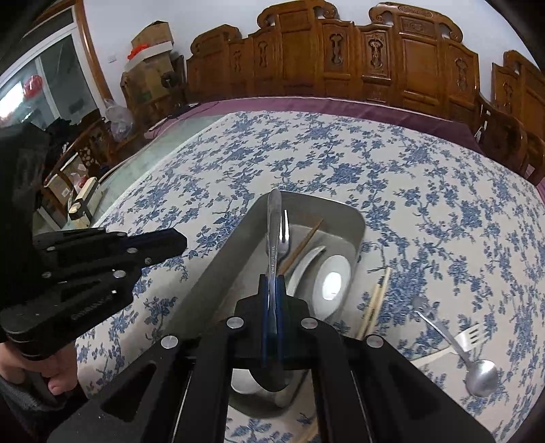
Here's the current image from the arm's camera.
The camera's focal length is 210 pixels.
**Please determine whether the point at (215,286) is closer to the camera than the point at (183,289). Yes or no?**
yes

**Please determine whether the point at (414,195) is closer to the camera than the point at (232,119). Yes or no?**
yes

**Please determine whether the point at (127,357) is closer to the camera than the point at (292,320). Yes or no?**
no

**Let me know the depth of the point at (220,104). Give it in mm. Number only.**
1263

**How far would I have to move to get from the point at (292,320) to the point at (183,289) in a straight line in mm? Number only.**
199

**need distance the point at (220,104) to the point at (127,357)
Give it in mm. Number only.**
1519

